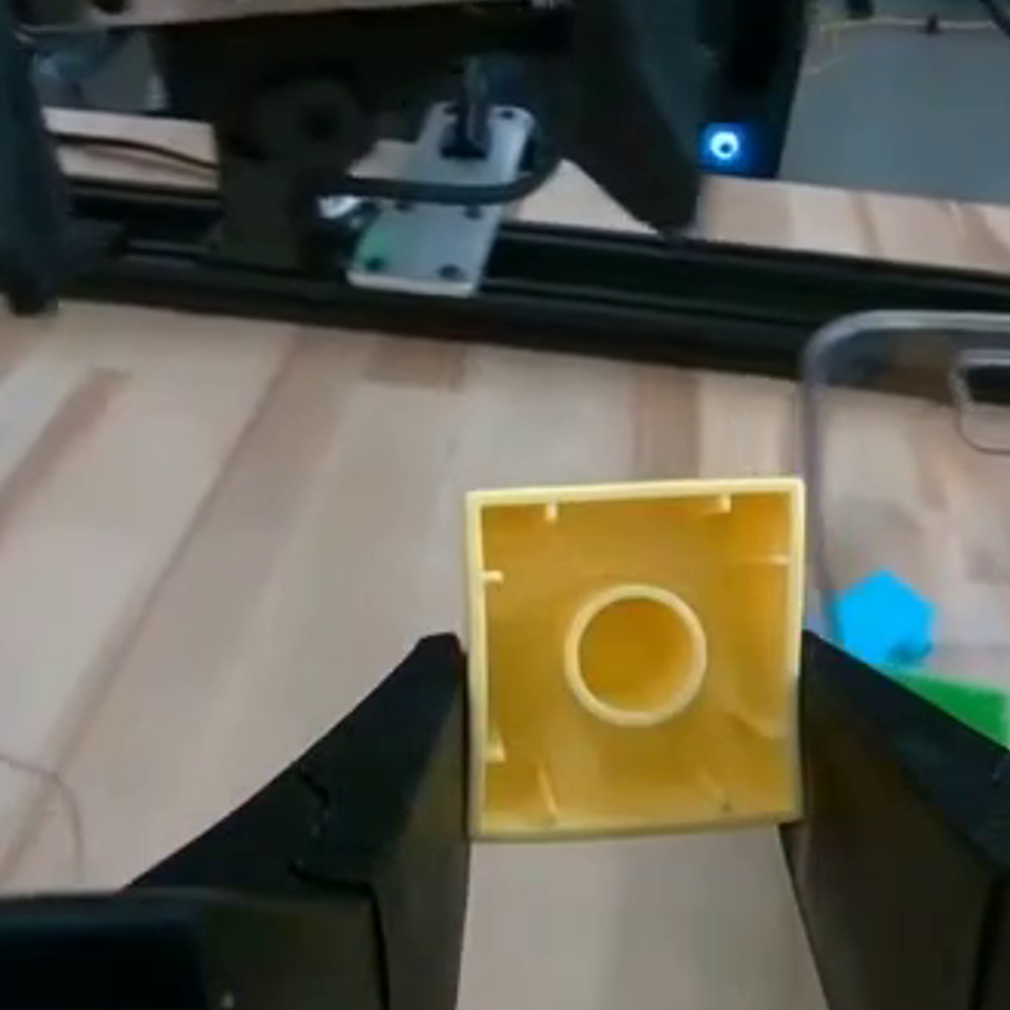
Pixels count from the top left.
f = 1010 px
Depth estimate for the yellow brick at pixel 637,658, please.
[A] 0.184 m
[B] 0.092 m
[B] 0.092 m
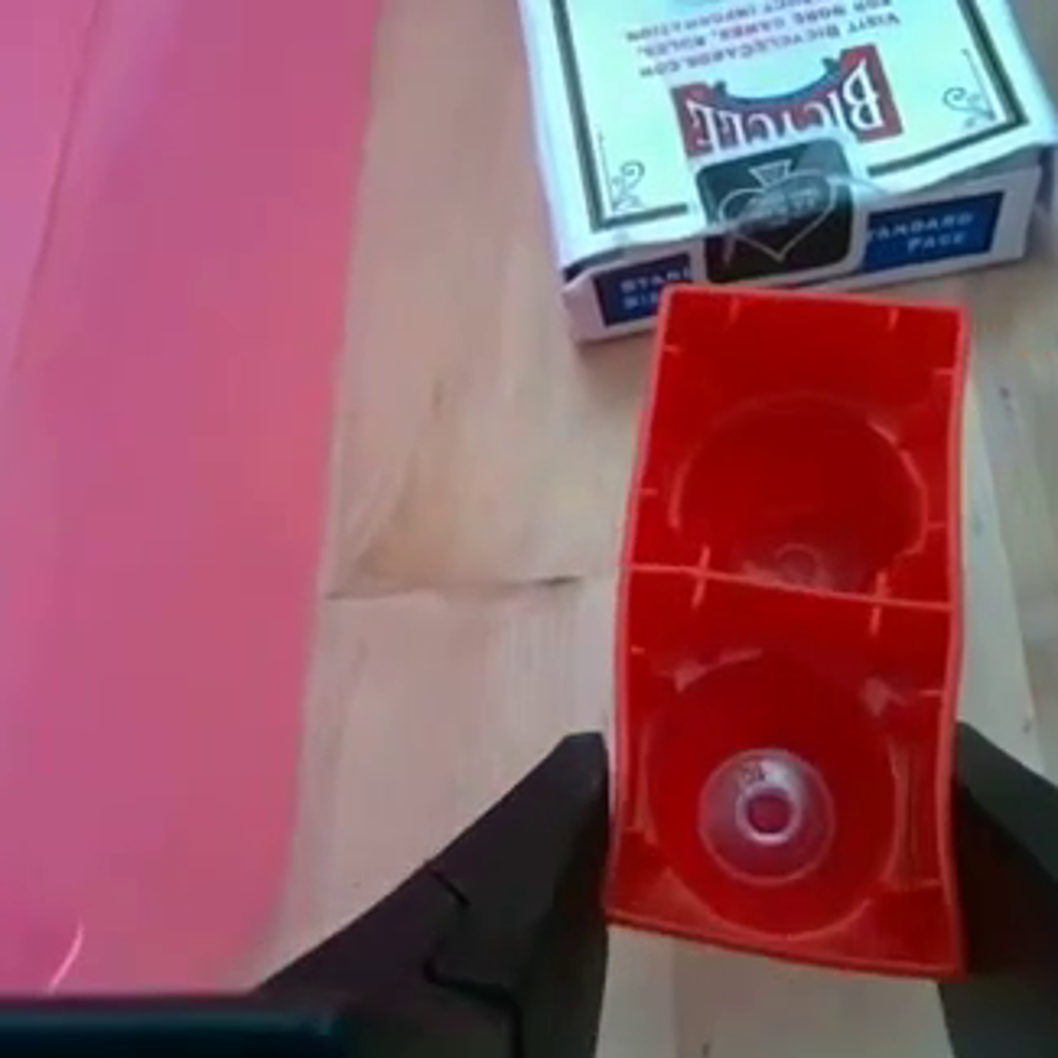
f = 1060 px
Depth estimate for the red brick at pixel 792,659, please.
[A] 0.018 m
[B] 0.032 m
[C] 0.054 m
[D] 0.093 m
[D] 0.093 m
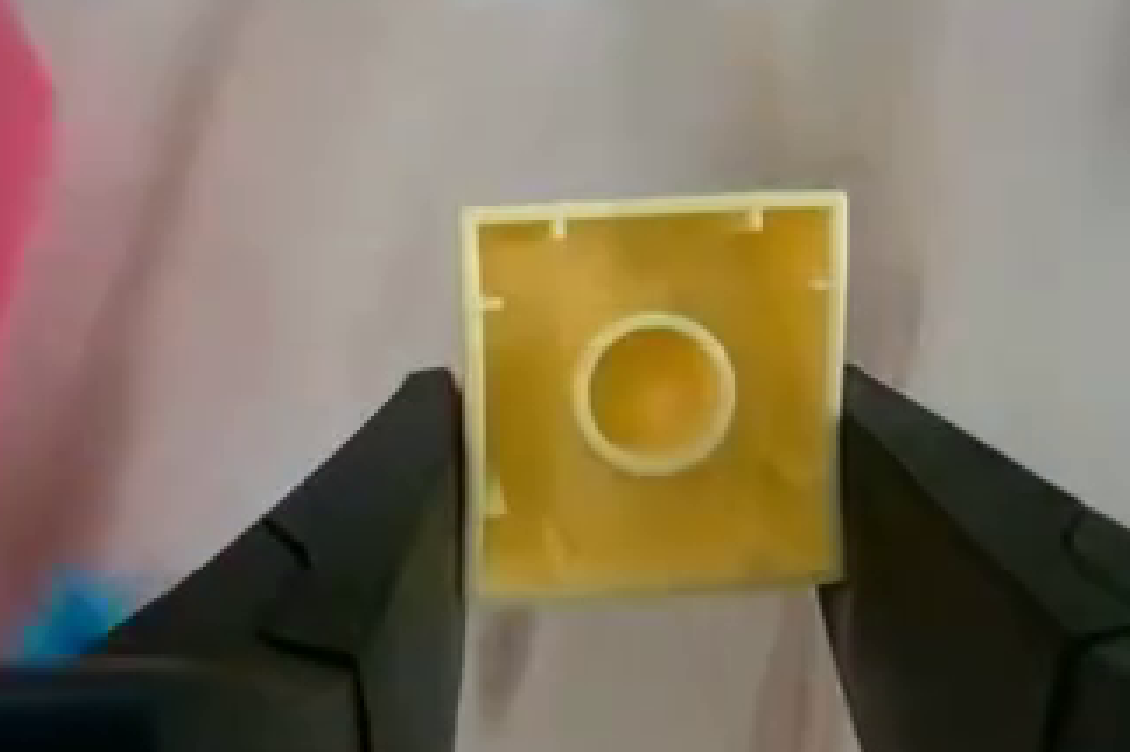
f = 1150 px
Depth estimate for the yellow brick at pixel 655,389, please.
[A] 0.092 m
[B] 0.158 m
[A] 0.092 m
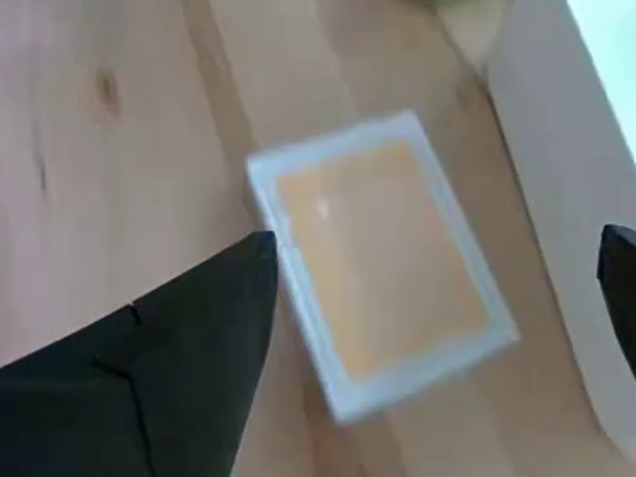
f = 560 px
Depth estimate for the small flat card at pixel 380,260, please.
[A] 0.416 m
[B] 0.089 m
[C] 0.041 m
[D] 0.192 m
[D] 0.192 m
